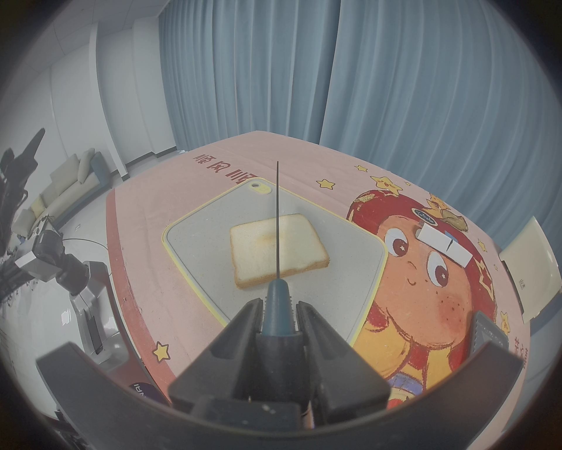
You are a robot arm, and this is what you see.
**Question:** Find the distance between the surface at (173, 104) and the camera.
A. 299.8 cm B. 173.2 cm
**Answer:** B

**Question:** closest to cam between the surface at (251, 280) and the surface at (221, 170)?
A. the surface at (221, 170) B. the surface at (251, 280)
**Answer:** B

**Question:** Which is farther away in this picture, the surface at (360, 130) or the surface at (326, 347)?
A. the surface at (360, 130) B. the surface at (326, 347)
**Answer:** A

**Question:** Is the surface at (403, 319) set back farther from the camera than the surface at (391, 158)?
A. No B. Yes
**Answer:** A

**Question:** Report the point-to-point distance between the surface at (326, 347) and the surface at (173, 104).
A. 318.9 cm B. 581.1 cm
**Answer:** A

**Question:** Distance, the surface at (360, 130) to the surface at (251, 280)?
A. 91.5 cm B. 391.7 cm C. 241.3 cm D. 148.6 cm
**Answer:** A

